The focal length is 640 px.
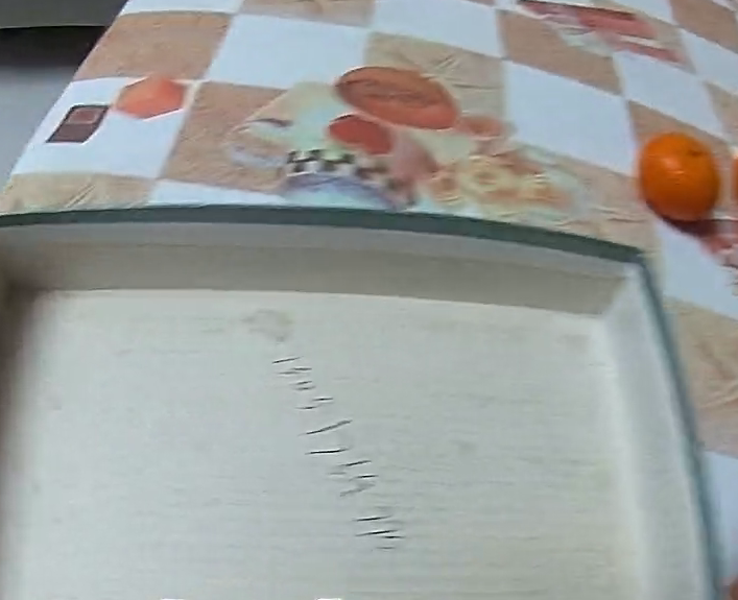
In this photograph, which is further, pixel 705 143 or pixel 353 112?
pixel 705 143

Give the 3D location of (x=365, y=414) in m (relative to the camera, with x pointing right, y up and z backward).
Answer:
(-0.001, -0.033, -0.182)

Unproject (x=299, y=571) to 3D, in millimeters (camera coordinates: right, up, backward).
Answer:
(-17, -69, -153)

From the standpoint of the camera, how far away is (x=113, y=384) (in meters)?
0.176

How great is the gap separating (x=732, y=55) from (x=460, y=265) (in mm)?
340

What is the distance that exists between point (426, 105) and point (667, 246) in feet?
0.385

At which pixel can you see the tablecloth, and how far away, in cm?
[455,46], 31.0 cm

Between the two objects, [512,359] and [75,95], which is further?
[75,95]

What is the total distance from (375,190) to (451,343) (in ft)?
0.231

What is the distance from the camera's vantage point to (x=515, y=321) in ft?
0.699

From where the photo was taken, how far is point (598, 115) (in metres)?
0.298

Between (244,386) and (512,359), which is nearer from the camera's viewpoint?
(244,386)

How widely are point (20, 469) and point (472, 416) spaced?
0.436 ft

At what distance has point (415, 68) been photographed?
11.51 inches

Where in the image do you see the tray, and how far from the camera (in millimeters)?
(653, 411), 193 millimeters

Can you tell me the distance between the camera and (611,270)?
0.203 m

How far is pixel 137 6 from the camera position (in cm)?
30.5

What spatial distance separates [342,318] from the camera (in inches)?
7.90

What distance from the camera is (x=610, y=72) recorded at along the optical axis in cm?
32.5
